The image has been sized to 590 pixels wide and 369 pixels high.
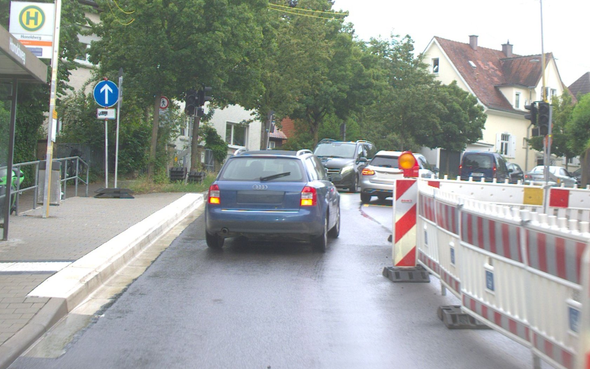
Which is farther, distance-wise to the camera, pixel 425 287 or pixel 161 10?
pixel 161 10

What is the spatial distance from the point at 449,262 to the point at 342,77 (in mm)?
42117

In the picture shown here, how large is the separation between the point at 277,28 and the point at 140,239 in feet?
77.0

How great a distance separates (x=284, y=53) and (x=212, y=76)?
8.59m

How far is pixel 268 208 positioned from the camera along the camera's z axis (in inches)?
634

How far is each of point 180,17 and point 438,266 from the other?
20.5 meters

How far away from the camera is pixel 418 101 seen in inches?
2565

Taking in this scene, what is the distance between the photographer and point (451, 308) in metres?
11.8

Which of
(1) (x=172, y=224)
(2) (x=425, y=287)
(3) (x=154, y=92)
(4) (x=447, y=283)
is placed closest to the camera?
(4) (x=447, y=283)

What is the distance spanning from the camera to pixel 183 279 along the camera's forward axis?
13670mm

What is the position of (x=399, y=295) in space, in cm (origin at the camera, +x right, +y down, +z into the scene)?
(110, 115, 1266)

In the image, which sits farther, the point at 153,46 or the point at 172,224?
the point at 153,46

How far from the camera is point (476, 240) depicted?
10023mm

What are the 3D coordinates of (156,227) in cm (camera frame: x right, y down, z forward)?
(-213, 66, 1845)

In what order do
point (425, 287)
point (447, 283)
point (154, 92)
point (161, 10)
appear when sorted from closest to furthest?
point (447, 283)
point (425, 287)
point (161, 10)
point (154, 92)

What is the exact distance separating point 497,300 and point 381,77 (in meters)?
45.1

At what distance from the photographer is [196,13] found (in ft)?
102

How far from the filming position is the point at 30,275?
12.0 meters

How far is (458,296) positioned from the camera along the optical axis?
12.5 metres

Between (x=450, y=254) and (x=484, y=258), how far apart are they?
2536 mm

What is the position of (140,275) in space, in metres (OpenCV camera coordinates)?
(-1.79, 1.04, 13.86)

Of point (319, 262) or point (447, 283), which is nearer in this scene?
point (447, 283)

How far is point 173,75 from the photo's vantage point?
32.0 metres
